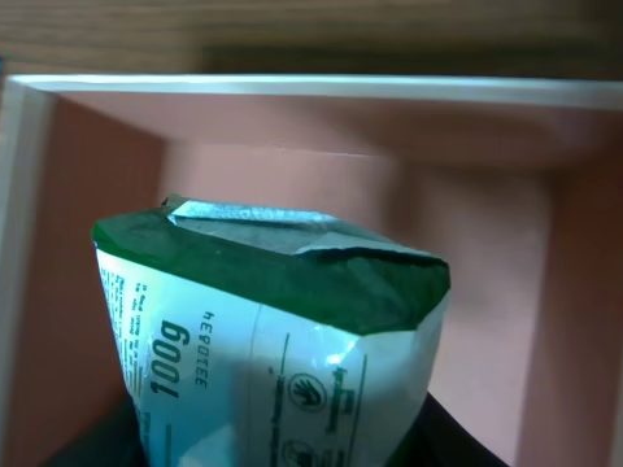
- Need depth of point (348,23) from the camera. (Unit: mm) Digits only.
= 203
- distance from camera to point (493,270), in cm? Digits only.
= 17.9
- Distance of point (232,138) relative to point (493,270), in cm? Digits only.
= 12.8
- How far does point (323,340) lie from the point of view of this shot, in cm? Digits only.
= 5.3
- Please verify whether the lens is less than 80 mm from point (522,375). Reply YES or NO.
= NO
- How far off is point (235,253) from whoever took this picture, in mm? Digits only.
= 62
